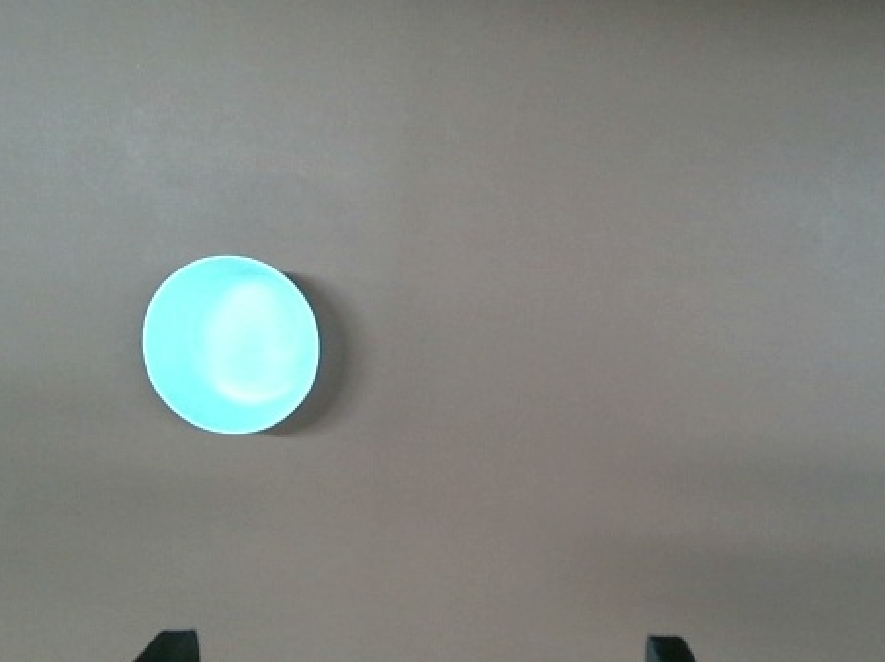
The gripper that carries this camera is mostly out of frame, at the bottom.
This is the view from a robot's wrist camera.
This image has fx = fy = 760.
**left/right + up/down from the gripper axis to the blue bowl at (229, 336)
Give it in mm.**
left by 164 millimeters, then up by 45 millimeters

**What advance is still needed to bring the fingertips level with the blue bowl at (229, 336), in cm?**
38.3 centimeters

